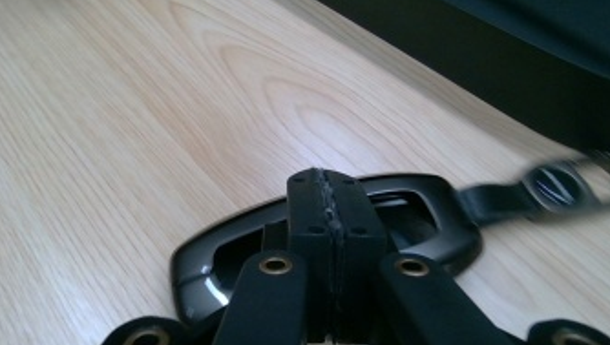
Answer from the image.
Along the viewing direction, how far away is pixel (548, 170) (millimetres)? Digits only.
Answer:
135
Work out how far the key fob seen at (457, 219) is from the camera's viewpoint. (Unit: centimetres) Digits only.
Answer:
10.0
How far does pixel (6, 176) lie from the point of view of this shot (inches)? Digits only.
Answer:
5.5
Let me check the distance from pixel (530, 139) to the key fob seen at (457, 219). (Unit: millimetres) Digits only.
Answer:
74
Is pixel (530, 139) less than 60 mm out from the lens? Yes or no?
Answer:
no
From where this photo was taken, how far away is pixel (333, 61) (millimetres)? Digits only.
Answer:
176
